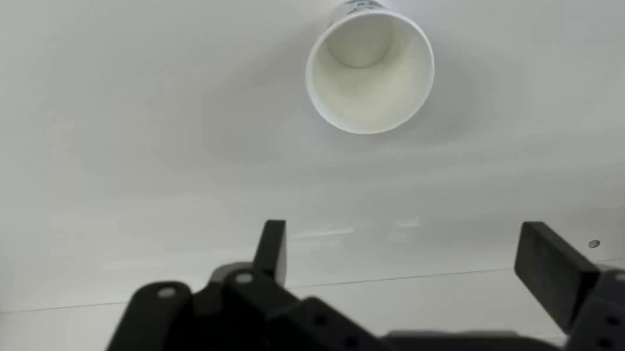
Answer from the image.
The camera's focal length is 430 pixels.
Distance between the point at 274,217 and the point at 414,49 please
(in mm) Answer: About 274mm.
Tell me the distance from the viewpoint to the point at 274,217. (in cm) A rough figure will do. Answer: About 54cm.
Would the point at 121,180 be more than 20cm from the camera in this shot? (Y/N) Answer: Y.
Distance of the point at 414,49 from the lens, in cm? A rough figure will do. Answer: About 36cm.
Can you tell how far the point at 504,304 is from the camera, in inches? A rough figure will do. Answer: About 23in.
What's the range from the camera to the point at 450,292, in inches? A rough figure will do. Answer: About 24in.
